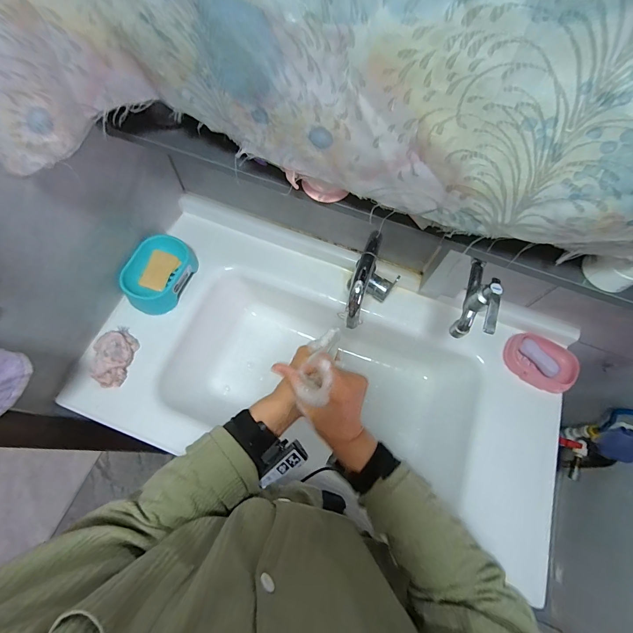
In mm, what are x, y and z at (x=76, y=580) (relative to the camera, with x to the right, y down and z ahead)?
(-181, 199, 254)

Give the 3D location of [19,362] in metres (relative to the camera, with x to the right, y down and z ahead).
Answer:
(-0.389, 0.061, 0.442)

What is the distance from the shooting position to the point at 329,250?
2.508 ft

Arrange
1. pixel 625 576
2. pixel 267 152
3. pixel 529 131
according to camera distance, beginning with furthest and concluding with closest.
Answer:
pixel 625 576 > pixel 267 152 > pixel 529 131

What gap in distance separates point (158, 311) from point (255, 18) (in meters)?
0.550

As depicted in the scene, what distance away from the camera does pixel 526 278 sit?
25.22 inches

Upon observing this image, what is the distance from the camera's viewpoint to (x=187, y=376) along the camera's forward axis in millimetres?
775

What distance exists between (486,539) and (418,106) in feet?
2.151

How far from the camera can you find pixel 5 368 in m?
0.429

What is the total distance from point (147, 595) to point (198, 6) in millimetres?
476

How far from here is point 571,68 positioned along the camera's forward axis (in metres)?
0.232

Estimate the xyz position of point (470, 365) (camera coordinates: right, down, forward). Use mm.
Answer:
(317, 102, 694)

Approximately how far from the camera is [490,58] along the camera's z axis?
0.792ft

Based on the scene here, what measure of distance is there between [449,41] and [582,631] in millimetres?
1580

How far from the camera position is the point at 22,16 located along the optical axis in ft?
1.017

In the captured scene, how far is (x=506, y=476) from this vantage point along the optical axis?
0.615 meters

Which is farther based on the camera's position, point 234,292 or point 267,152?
point 234,292

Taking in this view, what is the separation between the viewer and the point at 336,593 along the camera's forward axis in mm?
312

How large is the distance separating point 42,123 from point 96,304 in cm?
37.1

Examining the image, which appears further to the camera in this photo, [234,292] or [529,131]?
[234,292]

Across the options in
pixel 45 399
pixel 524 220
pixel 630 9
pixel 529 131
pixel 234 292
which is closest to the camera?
pixel 630 9

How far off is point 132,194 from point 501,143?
61.7 cm

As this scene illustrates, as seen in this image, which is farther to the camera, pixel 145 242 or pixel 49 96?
pixel 145 242
